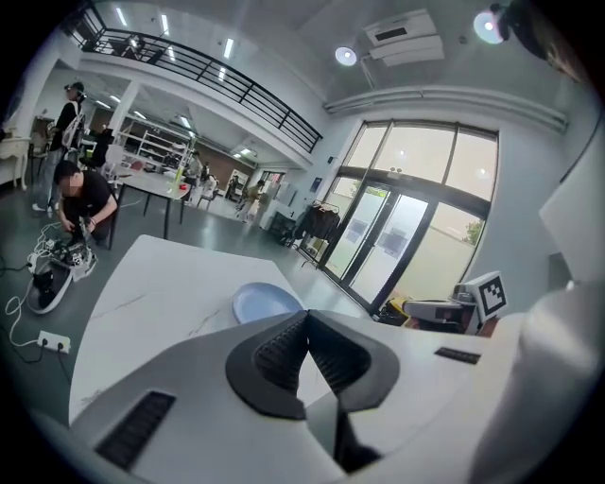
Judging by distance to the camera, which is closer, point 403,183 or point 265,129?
point 403,183

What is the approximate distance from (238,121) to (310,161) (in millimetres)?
2327

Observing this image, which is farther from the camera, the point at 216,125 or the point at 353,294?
the point at 216,125

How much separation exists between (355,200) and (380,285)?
6.350 feet

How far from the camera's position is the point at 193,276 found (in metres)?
0.42

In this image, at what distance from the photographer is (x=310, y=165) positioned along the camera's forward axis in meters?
4.28

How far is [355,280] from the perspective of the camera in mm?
2843

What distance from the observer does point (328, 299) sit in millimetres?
2356

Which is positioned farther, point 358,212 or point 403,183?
point 358,212

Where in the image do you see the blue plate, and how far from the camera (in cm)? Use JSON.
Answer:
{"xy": [266, 302], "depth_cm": 49.9}

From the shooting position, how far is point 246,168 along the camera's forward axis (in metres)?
5.39

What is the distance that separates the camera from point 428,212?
2.07m

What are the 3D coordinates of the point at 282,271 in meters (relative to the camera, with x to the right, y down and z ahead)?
(-0.400, 0.555, 2.520)

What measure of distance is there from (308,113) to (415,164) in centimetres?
355.4

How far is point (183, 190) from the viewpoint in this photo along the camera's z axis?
1366 millimetres

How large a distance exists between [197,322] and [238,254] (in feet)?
7.14

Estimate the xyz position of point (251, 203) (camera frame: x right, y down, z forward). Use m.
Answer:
(-1.805, -1.285, 4.676)

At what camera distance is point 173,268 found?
1.287 ft
